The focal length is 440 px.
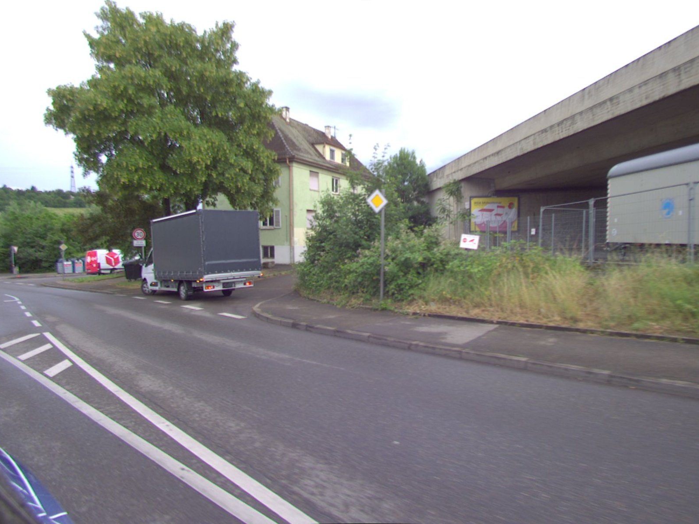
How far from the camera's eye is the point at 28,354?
311 inches

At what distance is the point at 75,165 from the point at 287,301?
1374 centimetres

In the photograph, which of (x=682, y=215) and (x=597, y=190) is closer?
(x=682, y=215)

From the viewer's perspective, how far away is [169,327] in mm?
10659

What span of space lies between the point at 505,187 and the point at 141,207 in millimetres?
25402

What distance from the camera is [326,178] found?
114ft

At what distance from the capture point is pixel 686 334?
236 inches

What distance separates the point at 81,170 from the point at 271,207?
42.3 feet

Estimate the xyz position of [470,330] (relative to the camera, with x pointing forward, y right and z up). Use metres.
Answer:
(7.65, 2.16, -1.18)

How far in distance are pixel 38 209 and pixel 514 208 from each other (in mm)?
68288

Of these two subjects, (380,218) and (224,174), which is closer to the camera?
(380,218)

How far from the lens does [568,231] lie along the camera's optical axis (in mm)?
32820

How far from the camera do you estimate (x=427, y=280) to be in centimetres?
1041

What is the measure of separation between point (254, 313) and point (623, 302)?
29.4 feet

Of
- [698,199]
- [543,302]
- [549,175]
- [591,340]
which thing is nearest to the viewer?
[591,340]

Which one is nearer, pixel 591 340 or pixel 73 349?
pixel 591 340

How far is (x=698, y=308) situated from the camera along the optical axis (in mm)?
6111

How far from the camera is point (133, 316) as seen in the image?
13.0 m

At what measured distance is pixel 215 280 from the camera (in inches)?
618

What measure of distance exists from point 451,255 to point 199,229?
8980mm

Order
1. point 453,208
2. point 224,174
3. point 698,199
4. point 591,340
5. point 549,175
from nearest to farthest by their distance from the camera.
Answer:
point 591,340 < point 698,199 < point 224,174 < point 549,175 < point 453,208

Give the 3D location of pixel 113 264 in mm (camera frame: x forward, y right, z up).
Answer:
(44071, -23190, -235)

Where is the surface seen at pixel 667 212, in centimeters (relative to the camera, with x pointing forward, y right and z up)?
(1078, 812, 122)
